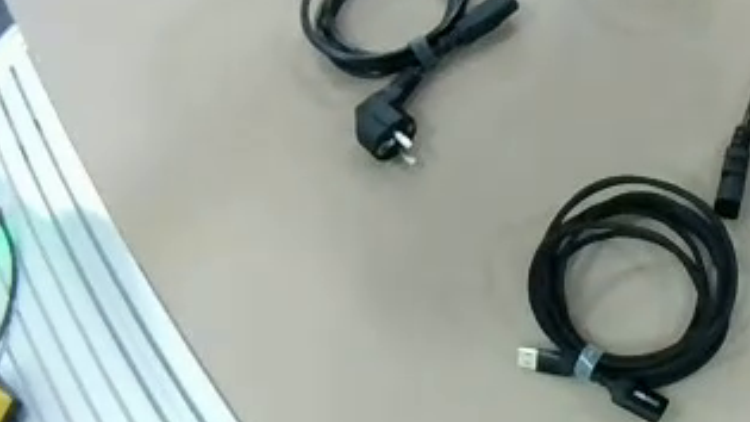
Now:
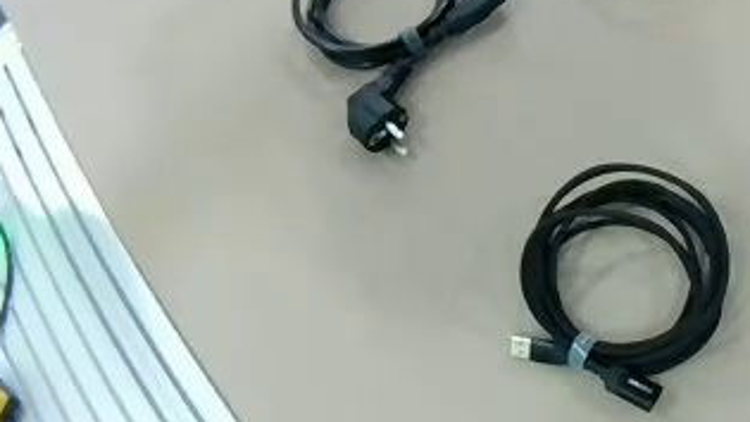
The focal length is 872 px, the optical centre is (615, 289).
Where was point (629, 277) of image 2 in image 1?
[637, 289]
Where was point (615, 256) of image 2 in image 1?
[623, 268]
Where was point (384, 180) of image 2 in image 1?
[392, 189]
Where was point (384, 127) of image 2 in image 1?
[392, 136]
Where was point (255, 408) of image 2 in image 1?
[261, 416]
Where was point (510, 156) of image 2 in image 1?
[518, 166]
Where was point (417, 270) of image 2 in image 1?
[424, 279]
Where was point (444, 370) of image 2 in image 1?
[450, 380]
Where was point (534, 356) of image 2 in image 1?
[541, 367]
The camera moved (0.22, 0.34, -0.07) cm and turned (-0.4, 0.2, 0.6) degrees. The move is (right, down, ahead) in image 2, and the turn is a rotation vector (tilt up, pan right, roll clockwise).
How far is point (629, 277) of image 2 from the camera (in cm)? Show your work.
Same point in image 1: (637, 289)
Lens distortion: small
Corrected for the turn = (637, 289) rotated by (0.4, -0.2, -0.6) degrees = (634, 283)
Parallax in y = 283 - 277 = 6 px, too small to triangulate
Depth by eye ≈ 53.2 cm
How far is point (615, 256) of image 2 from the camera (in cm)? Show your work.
Same point in image 1: (623, 268)
Lens distortion: small
Corrected for the turn = (623, 268) rotated by (0.4, -0.2, -0.6) degrees = (620, 262)
Parallax in y = 262 - 256 = 6 px, too small to triangulate
Depth by eye ≈ 53.7 cm
